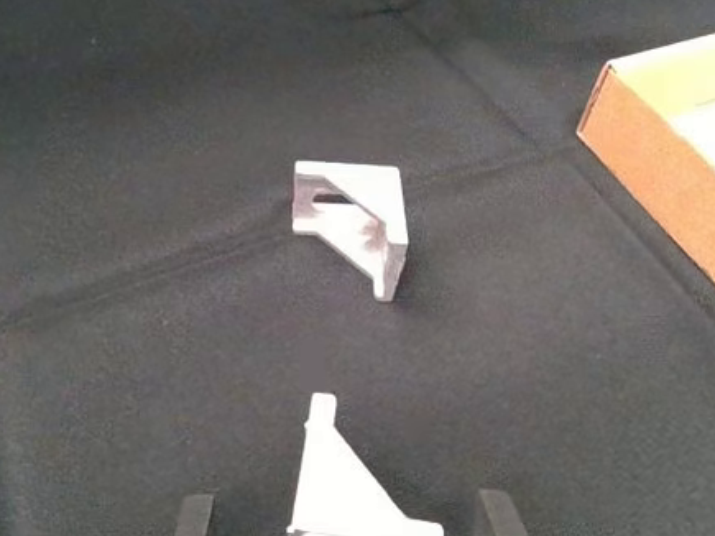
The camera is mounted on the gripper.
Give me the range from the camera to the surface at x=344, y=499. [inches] approx. 6.7 in
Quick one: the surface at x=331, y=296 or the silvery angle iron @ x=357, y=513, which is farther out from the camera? the surface at x=331, y=296
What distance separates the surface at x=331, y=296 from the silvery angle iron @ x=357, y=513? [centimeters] approx. 9.9 cm
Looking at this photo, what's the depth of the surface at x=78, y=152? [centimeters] approx. 28.5 cm
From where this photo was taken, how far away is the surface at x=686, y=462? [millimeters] approx. 225 mm
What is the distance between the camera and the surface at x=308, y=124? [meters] approx. 0.309 m
